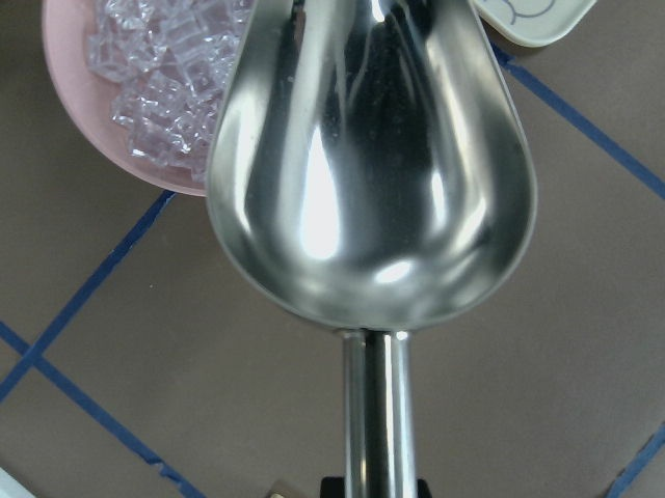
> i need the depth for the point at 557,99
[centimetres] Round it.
36 cm
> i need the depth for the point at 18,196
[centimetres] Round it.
36 cm
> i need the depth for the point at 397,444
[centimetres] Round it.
11 cm
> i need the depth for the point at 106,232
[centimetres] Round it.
36 cm
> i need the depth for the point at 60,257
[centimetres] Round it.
36 cm
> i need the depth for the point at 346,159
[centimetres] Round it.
14 cm
